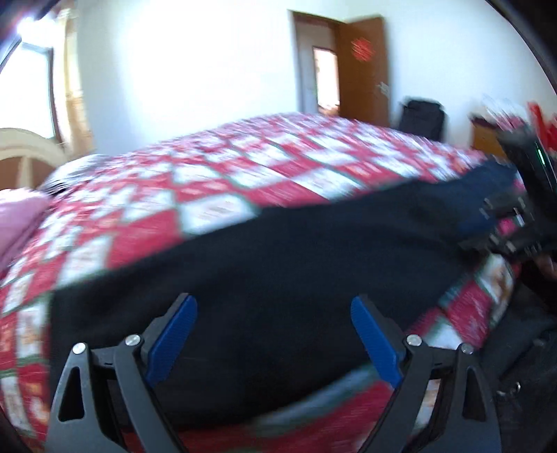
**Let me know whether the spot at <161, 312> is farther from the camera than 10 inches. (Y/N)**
N

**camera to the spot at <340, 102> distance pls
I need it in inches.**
approximately 102.7 inches

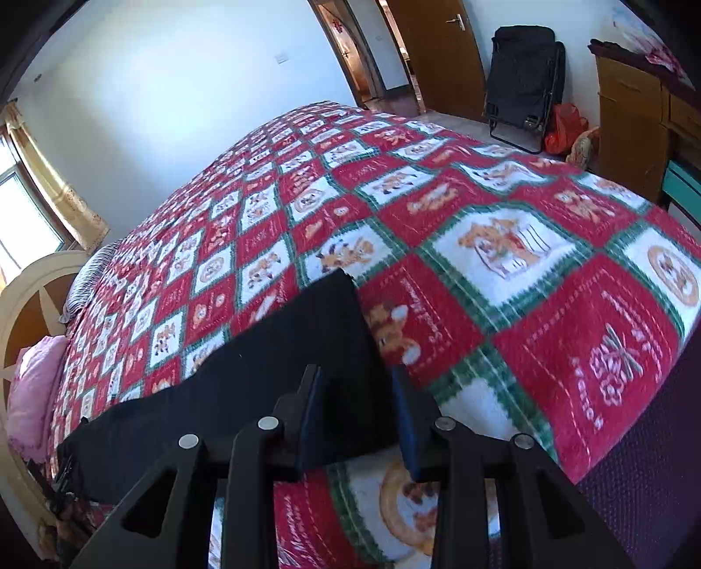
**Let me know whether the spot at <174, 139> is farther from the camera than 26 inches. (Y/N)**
Y

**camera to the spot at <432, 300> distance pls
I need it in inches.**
approximately 5.6 inches

